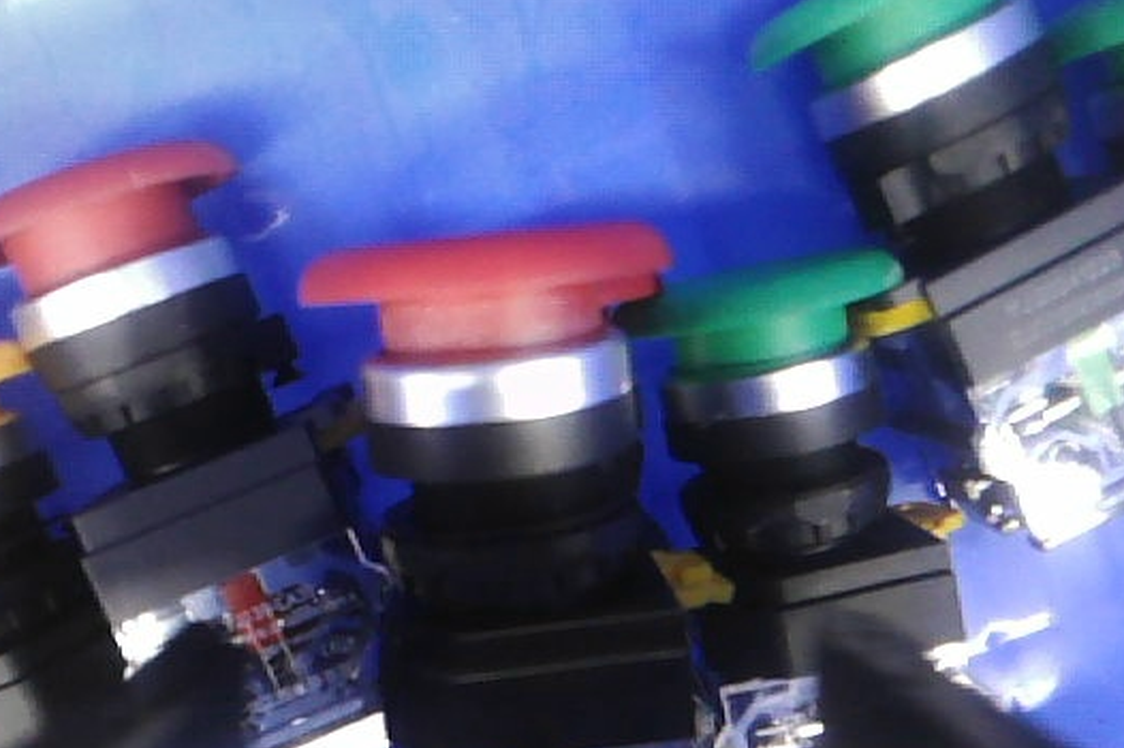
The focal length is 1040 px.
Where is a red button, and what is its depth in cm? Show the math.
Location: (105, 212)
Edge pixels: (71, 166), (107, 267)
Size in pixels = sqrt((107 - 71)^2 + (267 - 166)^2) = 107 px
Real size: about 1.3 cm
Depth = focal length * real size / size in pixels = 1040 * 1.3 / 107 = 12.6 cm
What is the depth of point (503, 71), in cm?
15.5
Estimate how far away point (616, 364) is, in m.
0.104
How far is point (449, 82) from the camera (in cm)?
15.5
